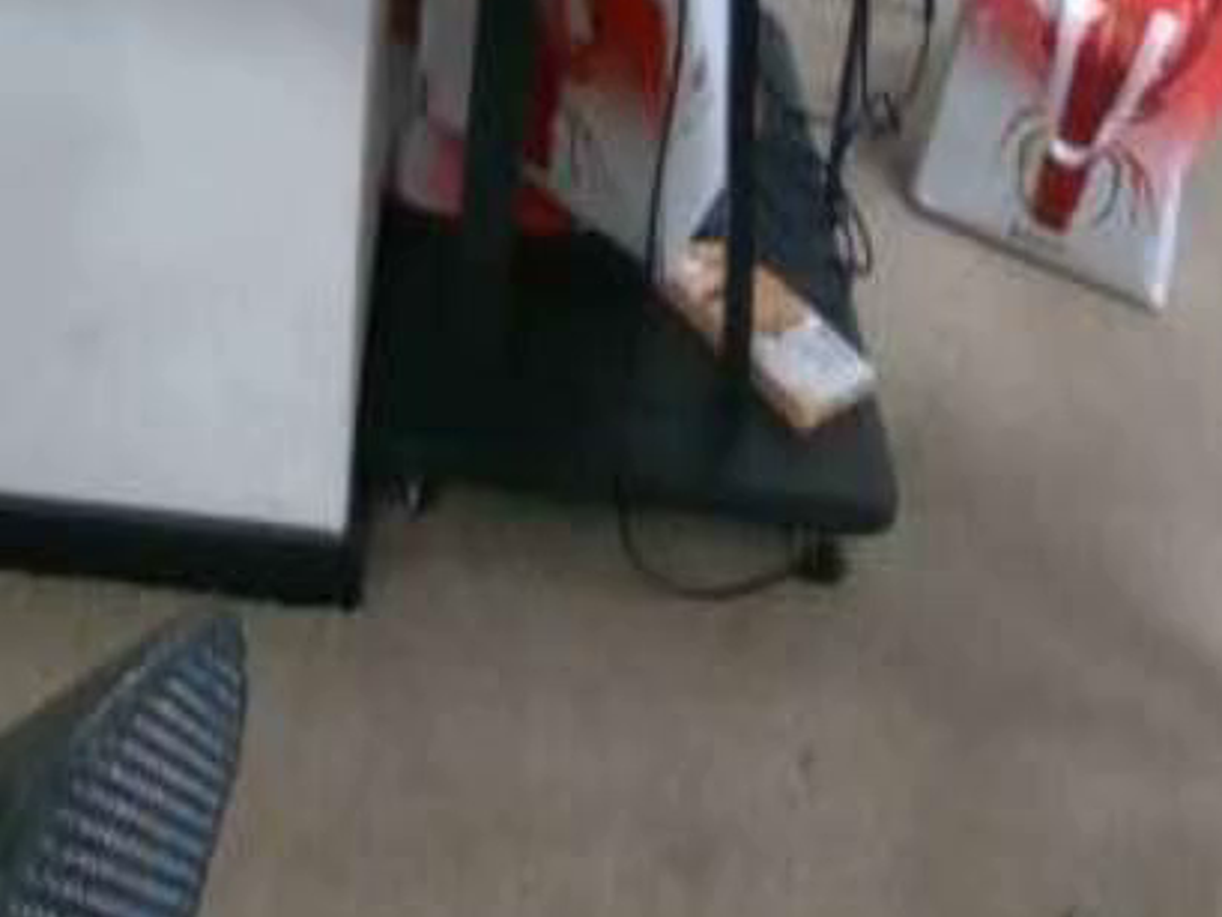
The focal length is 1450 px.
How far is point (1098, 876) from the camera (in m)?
1.054
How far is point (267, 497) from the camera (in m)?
1.001
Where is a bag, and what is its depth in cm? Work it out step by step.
Position in the image: (1118, 22)
Edges: (959, 23), (1215, 124)
Size in pixels = √((1215 - 959)² + (124 - 23)²) = 275 px
Real size ≈ 27.3 cm
Depth = focal length · real size / size in pixels = 1450 · 27.3 / 275 = 143.9 cm
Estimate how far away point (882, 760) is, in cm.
107.6
